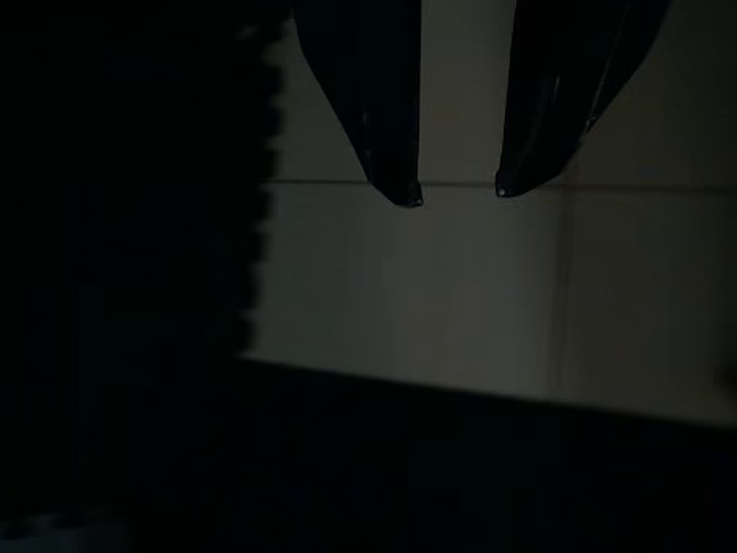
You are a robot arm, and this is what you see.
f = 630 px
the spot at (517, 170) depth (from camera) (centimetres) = 8.8
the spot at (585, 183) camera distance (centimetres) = 64.8
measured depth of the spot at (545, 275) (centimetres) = 66.5
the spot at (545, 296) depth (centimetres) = 66.5
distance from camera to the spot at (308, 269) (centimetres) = 79.7
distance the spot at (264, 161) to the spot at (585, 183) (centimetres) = 39.8
